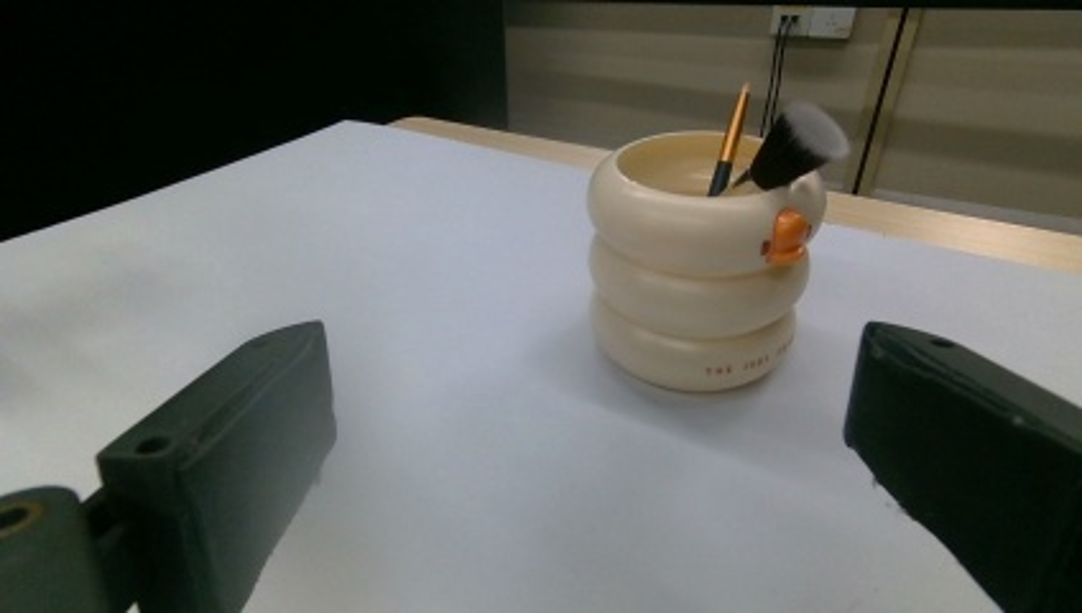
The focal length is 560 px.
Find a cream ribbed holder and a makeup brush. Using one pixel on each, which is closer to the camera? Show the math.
Cream ribbed holder: pixel (700, 264), depth ≈ 21.9 cm
Makeup brush: pixel (726, 154), depth ≈ 26.5 cm
Depths: 21.9 < 26.5
Closer: cream ribbed holder
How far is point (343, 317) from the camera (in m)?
0.336
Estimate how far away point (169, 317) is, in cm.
34.9
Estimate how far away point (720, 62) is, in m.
1.418
